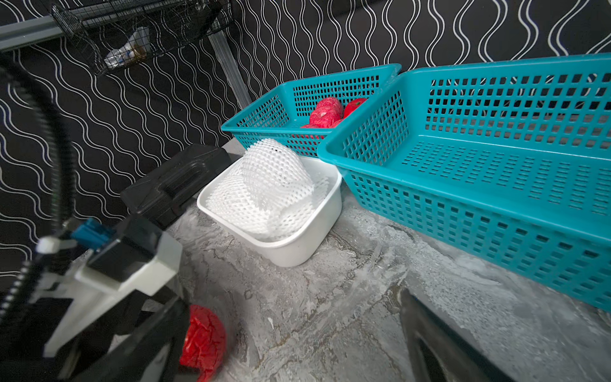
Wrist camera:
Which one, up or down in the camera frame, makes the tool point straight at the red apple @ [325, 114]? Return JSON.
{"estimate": "up"}
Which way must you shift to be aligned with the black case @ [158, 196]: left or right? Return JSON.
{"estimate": "left"}
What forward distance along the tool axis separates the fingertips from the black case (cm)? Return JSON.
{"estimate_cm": 32.1}
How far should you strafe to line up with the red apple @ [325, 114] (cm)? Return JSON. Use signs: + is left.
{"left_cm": -5.9}
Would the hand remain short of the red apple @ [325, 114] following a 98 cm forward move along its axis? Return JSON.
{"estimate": false}
